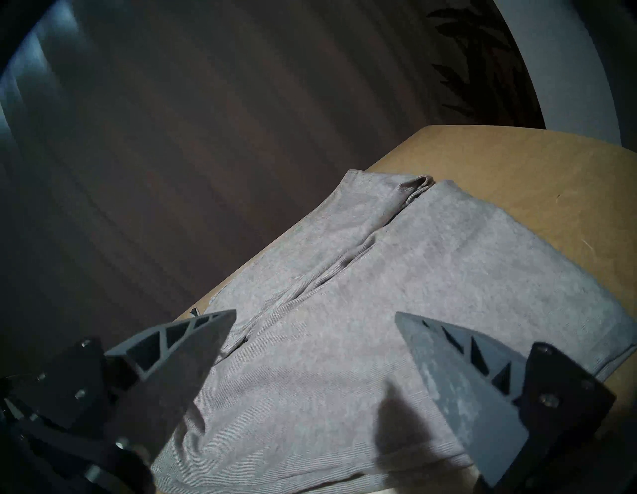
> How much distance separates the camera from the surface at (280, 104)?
About 901 mm
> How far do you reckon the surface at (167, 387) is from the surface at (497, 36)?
About 1133 mm
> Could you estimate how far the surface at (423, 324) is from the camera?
About 92 mm
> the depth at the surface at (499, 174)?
About 264 mm
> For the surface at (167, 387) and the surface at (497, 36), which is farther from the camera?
The surface at (497, 36)
